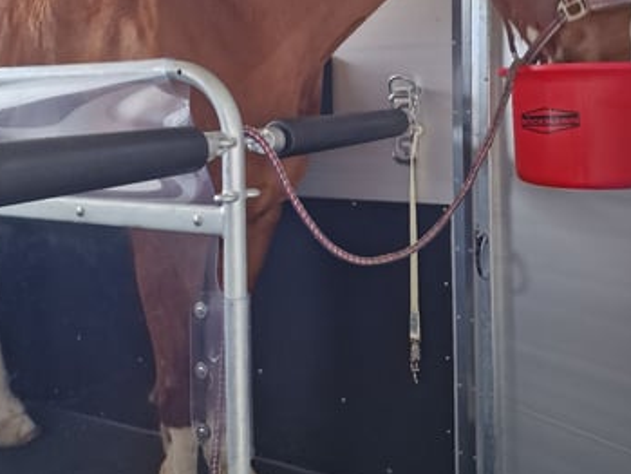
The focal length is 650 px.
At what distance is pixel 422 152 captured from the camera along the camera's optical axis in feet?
4.69

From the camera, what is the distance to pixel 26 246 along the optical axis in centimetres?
136

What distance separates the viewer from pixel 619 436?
4.13ft

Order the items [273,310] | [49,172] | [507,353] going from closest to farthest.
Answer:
[49,172] < [507,353] < [273,310]

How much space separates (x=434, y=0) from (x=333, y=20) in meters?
0.32

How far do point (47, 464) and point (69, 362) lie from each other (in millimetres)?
215

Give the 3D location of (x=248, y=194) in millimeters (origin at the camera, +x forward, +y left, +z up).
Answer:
(706, 71, 47)

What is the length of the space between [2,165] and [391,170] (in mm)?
1055

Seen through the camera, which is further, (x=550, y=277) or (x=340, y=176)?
(x=340, y=176)

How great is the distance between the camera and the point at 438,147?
1.41m

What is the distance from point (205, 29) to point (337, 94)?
459 mm

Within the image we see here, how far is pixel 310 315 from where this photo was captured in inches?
64.1

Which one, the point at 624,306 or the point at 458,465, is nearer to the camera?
the point at 624,306

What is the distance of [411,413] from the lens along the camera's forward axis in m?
1.53

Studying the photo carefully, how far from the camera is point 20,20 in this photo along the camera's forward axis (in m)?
1.31

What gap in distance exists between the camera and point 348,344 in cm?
159

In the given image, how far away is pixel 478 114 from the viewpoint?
1.34m

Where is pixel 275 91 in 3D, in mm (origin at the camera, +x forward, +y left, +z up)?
(1213, 75, 275)

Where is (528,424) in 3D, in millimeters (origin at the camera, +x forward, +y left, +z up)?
(1400, -441, -379)

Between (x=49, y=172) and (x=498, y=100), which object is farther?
(x=498, y=100)

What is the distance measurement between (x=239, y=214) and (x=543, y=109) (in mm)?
550

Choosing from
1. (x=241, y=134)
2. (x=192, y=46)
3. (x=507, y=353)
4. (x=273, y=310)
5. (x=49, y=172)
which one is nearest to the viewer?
(x=49, y=172)

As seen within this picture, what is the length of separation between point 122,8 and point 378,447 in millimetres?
1107
